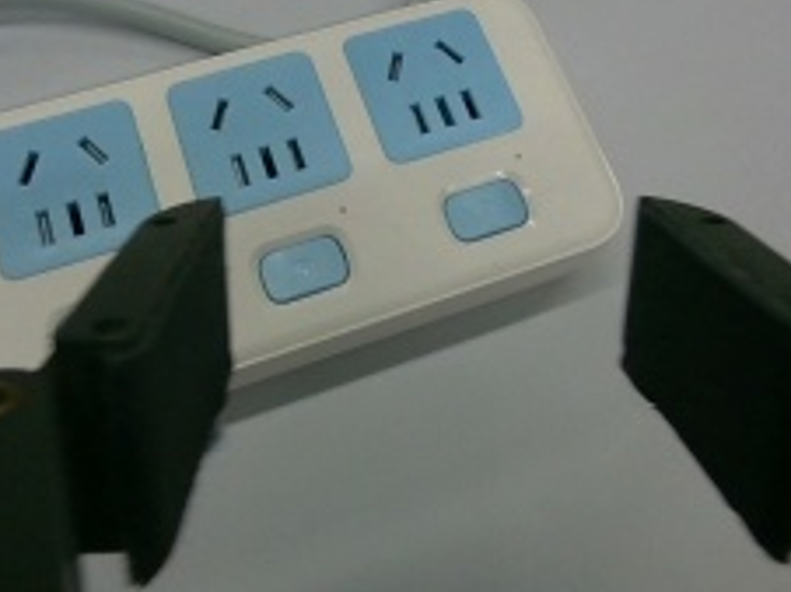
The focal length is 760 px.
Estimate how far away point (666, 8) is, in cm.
23.1
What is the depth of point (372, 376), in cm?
18.3
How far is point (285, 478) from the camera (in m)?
0.17
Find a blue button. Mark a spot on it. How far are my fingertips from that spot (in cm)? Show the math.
Where the fingertips would meet: at (432, 250), depth ≈ 11.4 cm
Blue button: at (302, 264), depth ≈ 16.0 cm
Ahead = object depth - fingertip depth = 16.0 - 11.4 = 4.6 cm
Right of the fingertips ≈ -2.3 cm
Down from the fingertips ≈ 0.6 cm
Straight-line distance = sqrt(ahead^2 + right^2 + down^2) = sqrt(4.6^2 + (-2.3)^2 + 0.6^2) = 5.2 cm
